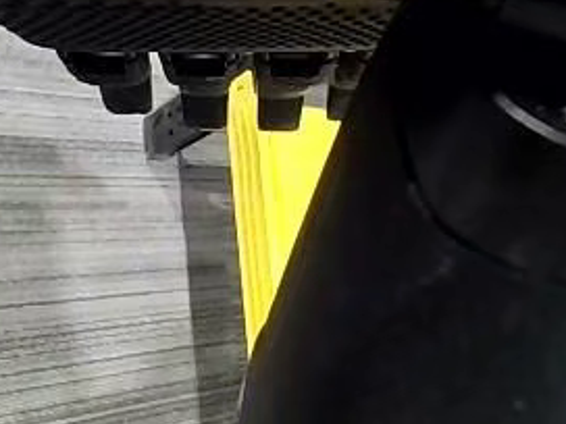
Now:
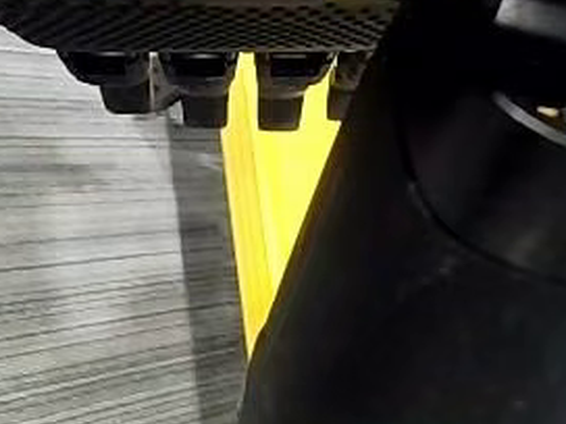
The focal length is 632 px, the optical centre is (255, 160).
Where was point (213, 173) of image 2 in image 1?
[221, 212]
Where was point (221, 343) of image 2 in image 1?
[225, 382]
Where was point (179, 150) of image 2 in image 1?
[190, 190]
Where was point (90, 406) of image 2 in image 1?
out of view
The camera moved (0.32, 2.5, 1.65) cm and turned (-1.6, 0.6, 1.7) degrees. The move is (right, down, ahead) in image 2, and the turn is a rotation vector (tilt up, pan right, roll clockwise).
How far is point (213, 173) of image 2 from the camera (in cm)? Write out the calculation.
In image 1: (221, 212)
Lens distortion: small
Corrected for the turn = (221, 212) rotated by (1.6, -0.6, -1.7) degrees = (216, 195)
Shift in y = 195 - 173 = 22 px
Pixels from centre = 195 - 160 = 35 px
Depth = (focal length * move down - pixels from centre * move ahead) / shift = (632 * 2.5 - 35 * 1.65) / 22 = (1580 - 57.75) / 22 = 1522.25 / 22 = 69.2 cm
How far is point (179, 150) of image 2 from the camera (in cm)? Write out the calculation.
In image 1: (190, 190)
Lens distortion: small
Corrected for the turn = (190, 190) rotated by (1.6, -0.6, -1.7) degrees = (184, 174)
Shift in y = 174 - 150 = 24 px
Pixels from centre = 174 - 160 = 14 px
Depth = (focal length * move down - pixels from centre * move ahead) / shift = (632 * 2.5 - 14 * 1.65) / 24 = (1580 - 23.1) / 24 = 1556.9 / 24 = 64.9 cm
